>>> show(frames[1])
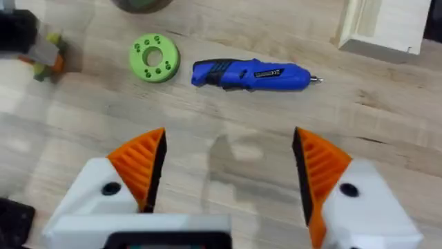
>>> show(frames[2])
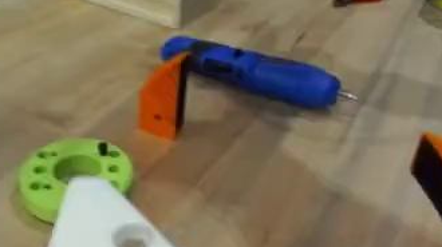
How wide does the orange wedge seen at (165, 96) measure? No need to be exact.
43 millimeters
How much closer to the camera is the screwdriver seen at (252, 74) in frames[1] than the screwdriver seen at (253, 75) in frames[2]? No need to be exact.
103 millimeters
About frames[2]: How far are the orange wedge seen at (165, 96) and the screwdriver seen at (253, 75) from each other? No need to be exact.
126 millimeters
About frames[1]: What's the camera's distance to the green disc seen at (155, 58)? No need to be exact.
472 millimeters
